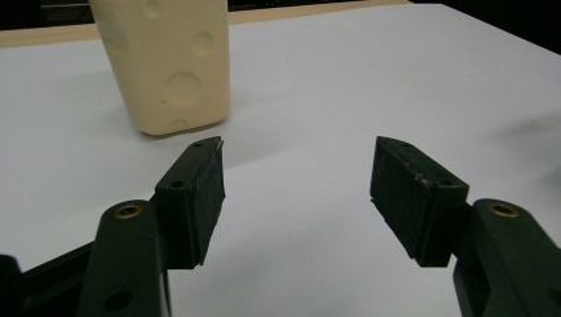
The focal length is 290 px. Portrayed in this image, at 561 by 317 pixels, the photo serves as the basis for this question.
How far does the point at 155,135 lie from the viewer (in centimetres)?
23.7

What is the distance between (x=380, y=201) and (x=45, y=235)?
19.0cm

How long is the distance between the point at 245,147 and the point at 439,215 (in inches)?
7.02

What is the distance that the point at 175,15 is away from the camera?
0.174 m

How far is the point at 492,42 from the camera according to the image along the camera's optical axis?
45.8cm

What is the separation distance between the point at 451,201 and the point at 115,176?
208 mm

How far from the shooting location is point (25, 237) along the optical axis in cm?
16.8

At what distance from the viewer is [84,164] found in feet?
0.685

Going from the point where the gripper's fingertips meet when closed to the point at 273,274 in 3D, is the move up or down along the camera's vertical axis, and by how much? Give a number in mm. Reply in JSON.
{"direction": "down", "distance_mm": 60}

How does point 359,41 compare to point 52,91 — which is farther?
point 359,41

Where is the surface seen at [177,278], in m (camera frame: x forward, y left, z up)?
(0.160, 0.057, -0.067)

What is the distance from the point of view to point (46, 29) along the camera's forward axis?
39.8 cm

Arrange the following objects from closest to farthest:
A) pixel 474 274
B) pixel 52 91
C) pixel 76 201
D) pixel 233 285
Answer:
1. pixel 474 274
2. pixel 233 285
3. pixel 76 201
4. pixel 52 91

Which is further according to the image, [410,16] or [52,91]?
[410,16]

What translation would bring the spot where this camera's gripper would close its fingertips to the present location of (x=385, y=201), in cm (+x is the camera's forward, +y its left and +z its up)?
(-1.5, -2.7, -0.7)

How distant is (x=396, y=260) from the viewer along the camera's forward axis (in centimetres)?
18.0

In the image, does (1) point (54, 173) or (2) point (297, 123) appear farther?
(2) point (297, 123)

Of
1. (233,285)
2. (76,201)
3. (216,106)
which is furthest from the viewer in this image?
(216,106)

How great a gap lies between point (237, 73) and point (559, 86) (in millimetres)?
412

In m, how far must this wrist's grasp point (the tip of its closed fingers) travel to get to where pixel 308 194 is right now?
0.099

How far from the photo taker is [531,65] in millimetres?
410

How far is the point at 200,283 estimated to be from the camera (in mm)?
159

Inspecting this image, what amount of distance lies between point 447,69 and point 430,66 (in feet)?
0.077

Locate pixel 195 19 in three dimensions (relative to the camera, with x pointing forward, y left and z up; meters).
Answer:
(0.181, 0.054, 0.088)

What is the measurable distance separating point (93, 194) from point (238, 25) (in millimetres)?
312

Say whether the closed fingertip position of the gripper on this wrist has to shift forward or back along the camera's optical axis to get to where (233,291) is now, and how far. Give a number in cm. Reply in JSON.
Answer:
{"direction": "forward", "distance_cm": 4.5}

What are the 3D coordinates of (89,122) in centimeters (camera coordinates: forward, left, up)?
(24.1, 16.1, 3.1)
